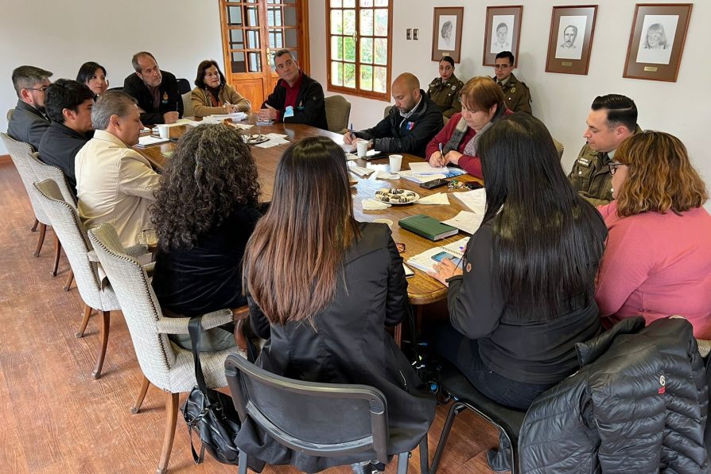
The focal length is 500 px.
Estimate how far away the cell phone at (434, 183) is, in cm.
253.1
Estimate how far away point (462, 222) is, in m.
2.043
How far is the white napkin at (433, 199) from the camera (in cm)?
230.7
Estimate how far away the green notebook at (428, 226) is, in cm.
194.9
